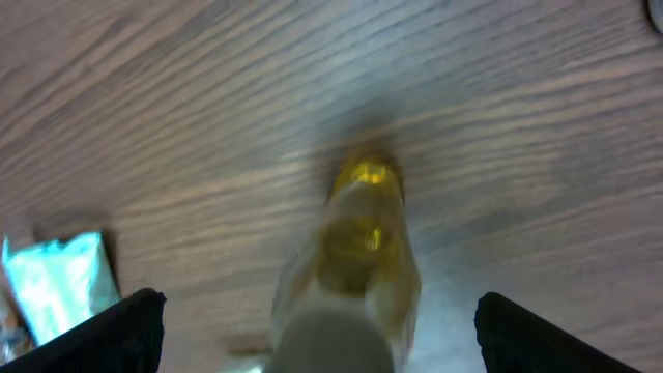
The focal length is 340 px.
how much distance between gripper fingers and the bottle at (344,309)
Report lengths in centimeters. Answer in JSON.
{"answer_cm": 1.4}
